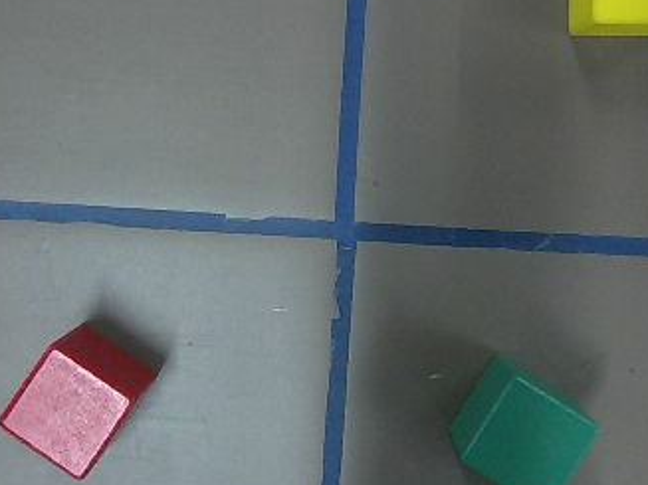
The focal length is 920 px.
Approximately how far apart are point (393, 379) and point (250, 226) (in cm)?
11.0

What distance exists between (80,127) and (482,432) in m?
0.252

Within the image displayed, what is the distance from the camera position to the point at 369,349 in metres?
0.485

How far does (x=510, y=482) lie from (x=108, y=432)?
0.625ft

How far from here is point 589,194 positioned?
474 mm

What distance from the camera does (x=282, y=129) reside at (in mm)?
472

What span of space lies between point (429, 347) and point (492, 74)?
0.146m

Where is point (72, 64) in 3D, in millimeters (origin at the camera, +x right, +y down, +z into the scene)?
(-130, -92, 470)

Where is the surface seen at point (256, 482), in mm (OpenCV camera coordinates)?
(-36, 127, 494)

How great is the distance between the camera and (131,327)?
0.485 m

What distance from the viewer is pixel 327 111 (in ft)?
1.545

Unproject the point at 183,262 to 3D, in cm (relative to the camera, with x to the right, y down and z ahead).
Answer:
(-7.3, 1.0, 48.1)

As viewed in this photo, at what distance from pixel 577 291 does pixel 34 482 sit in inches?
11.93

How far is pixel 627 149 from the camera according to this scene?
0.471 meters

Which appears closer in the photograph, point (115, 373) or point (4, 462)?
point (115, 373)

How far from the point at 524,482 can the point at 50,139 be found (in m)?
0.291

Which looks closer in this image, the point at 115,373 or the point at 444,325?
the point at 115,373

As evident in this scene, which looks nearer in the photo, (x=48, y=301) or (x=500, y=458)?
(x=500, y=458)

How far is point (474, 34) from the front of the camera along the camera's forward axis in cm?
46.6

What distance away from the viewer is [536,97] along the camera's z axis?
0.469 meters

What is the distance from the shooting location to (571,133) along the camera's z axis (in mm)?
471
